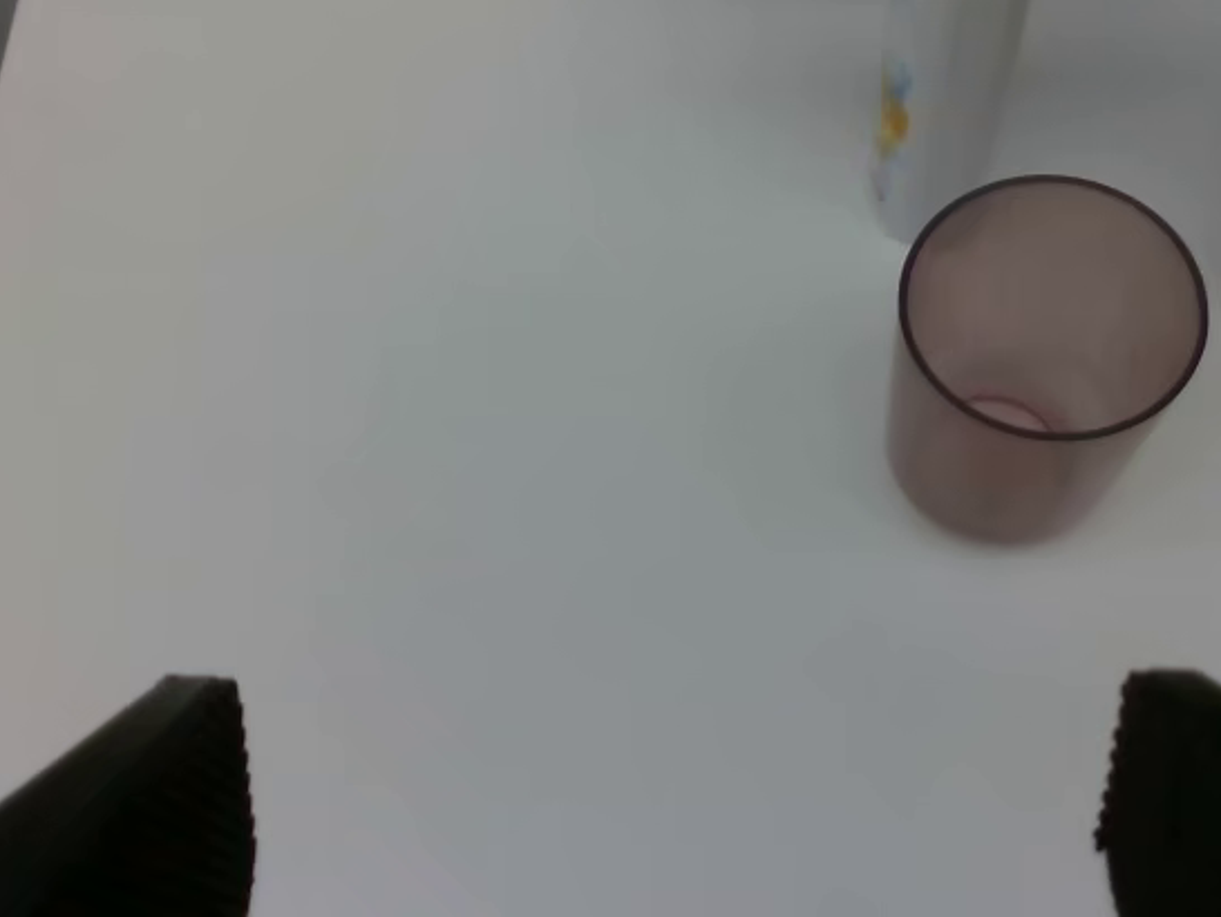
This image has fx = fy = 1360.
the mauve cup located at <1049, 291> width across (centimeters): 6.3
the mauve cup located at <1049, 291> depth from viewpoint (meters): 0.351
